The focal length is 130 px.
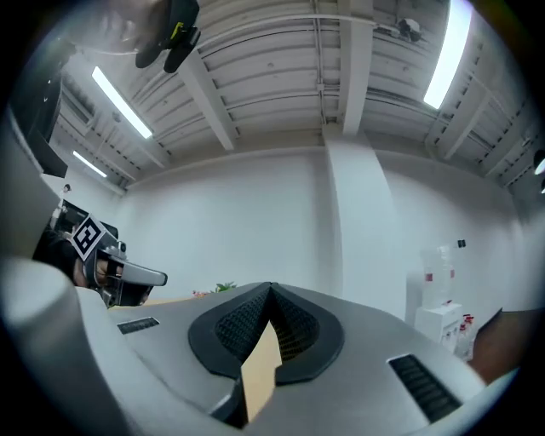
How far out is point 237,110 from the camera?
71.95 inches

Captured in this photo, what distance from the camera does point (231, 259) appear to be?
1695 mm

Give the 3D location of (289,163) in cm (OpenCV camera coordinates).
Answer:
(28.1, -94.5, 210.4)

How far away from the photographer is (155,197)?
251.7 centimetres

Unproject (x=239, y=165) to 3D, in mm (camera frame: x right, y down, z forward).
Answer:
(-615, -981, 2271)

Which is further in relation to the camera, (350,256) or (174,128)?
(174,128)

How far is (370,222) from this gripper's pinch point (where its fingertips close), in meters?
1.496

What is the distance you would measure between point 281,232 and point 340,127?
204.7cm

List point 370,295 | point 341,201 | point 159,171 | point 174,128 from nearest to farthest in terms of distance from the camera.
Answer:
point 370,295
point 341,201
point 174,128
point 159,171

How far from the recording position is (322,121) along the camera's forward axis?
1.897 metres

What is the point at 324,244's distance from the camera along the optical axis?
5.029 feet

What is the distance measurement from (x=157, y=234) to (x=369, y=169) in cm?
375.8

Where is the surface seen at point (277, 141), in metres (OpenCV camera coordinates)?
(0.082, -1.399, 2.161)

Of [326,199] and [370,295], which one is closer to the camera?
[370,295]

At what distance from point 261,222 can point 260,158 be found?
4.072ft

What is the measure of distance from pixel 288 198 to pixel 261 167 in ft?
2.643

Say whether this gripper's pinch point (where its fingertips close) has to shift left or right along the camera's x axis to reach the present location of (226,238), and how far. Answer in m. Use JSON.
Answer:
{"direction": "left", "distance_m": 0.674}

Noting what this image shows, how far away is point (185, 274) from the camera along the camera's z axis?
1707 mm

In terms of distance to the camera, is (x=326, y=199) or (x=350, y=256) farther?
(x=326, y=199)

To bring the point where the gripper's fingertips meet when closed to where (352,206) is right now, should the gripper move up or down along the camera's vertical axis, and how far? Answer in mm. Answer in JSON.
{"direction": "up", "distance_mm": 182}

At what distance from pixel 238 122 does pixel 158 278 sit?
2.714 metres

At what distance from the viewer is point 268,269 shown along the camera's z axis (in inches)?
61.83

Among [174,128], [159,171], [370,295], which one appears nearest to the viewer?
[370,295]

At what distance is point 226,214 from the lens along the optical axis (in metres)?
1.953

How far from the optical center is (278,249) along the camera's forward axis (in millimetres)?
1639

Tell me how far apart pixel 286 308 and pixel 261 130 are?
9.090 feet

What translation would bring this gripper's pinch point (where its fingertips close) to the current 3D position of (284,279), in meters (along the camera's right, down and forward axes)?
(0.155, 0.701, 1.383)
